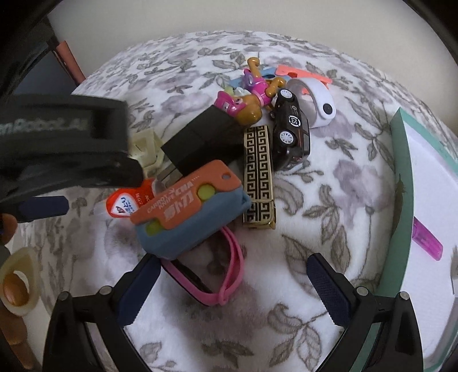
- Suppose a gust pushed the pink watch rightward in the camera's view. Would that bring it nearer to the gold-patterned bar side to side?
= yes
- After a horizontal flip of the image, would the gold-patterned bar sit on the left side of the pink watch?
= yes
